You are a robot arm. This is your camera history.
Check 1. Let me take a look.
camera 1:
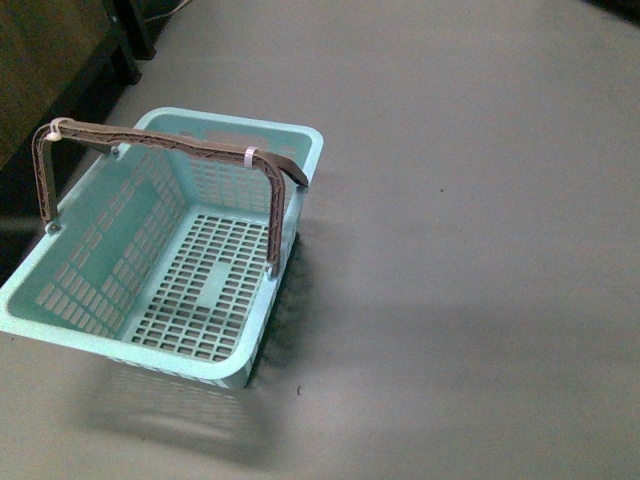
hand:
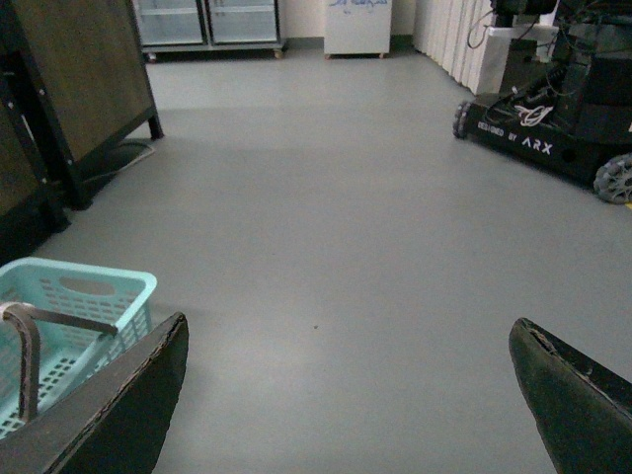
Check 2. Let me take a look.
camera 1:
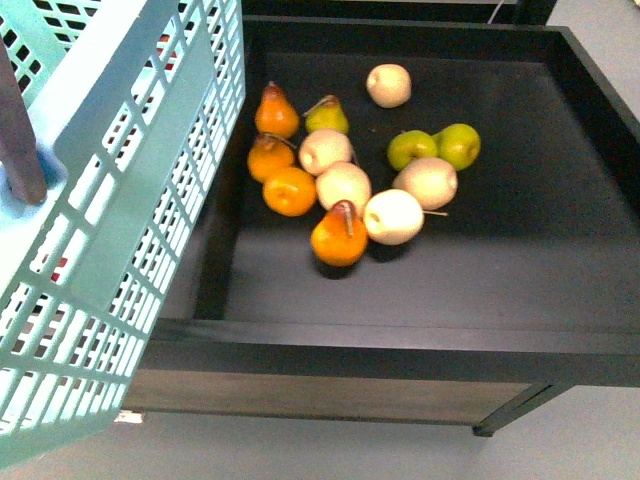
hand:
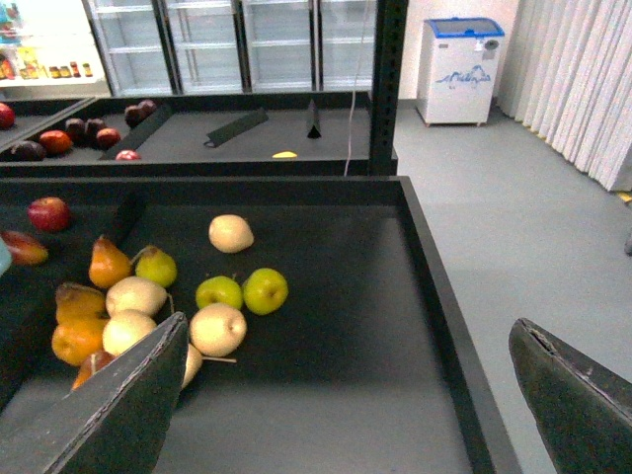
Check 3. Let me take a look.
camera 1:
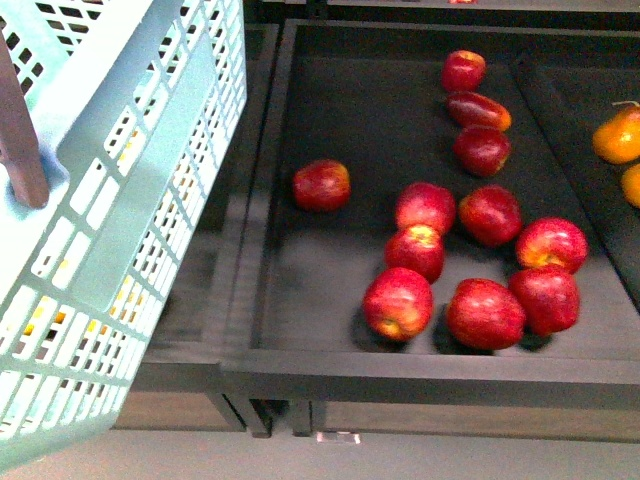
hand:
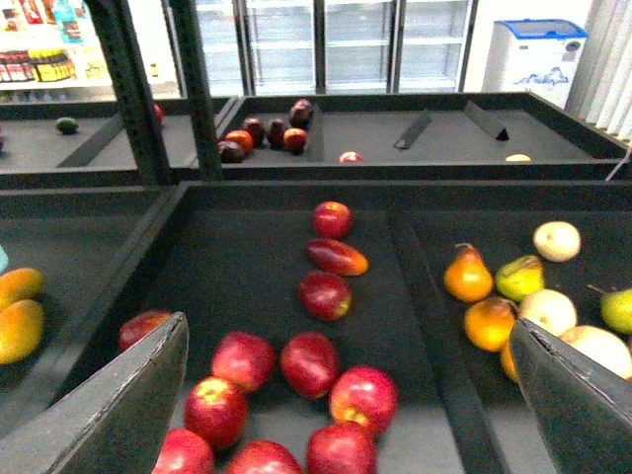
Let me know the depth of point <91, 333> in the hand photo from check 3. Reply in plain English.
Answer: Point <91, 333> in the hand photo from check 3 is at a depth of 0.560 meters.
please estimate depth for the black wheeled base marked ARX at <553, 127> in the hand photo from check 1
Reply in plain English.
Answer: Relative to the camera, the black wheeled base marked ARX at <553, 127> in the hand photo from check 1 sits at a depth of 1.256 meters.
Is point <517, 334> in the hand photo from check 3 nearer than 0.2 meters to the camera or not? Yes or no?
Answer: yes
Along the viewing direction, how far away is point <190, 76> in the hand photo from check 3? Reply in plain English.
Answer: Point <190, 76> in the hand photo from check 3 appears at a camera distance of 0.860 meters.
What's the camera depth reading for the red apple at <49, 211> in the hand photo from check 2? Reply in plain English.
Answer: The z-distance from the camera to the red apple at <49, 211> in the hand photo from check 2 is 0.871 meters.
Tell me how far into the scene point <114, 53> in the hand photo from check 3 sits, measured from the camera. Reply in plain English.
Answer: Point <114, 53> in the hand photo from check 3 sits 0.799 meters from the camera.
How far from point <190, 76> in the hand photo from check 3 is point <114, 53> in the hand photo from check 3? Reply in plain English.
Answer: The real-world distance between point <114, 53> in the hand photo from check 3 and point <190, 76> in the hand photo from check 3 is approximately 0.152 meters.
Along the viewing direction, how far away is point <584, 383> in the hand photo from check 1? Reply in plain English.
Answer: Looking through the camera, point <584, 383> in the hand photo from check 1 is about 0.075 meters away.
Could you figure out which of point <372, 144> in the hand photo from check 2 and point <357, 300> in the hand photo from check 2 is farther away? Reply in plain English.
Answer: Comparing point <372, 144> in the hand photo from check 2 with point <357, 300> in the hand photo from check 2, the object at greater depth is point <372, 144> in the hand photo from check 2.
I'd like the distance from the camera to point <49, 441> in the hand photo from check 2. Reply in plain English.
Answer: From where the picture was taken, point <49, 441> in the hand photo from check 2 is about 0.061 meters away.
